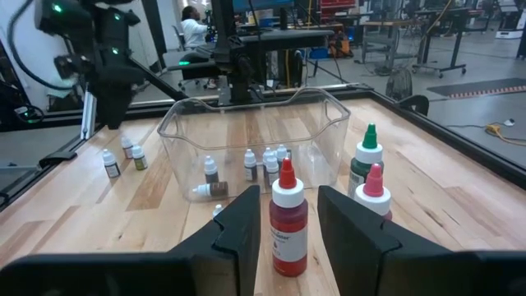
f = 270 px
How far away along the pointing direction is the red bottle from the gripper fingertips in cm? Digits only.
9.4
Up or down in the image to point at the red bottle?
down
